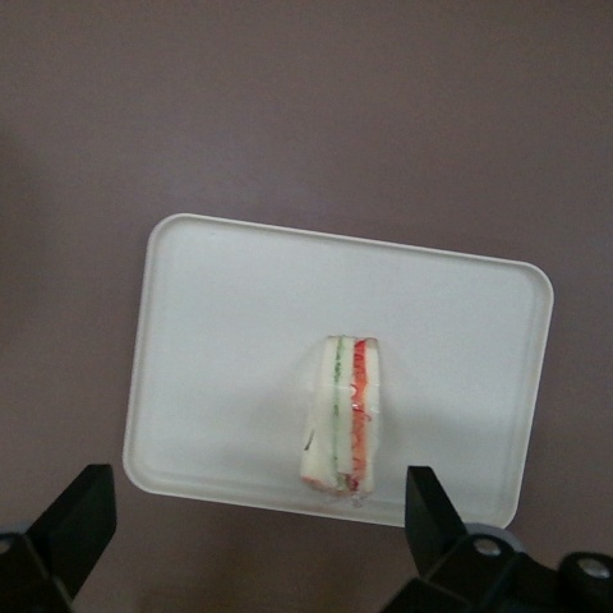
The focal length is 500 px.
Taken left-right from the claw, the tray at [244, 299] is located 0.039 m left.
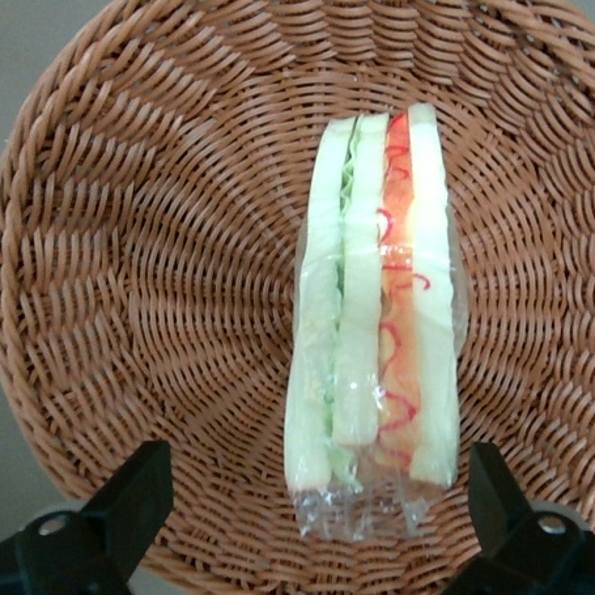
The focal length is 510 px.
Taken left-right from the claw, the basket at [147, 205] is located 0.092 m left.
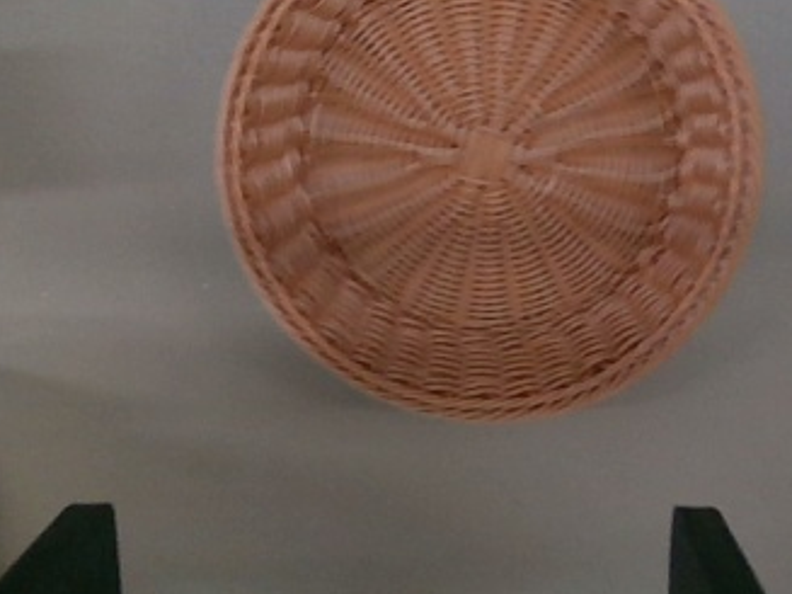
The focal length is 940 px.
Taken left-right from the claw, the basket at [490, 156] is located 0.025 m right.
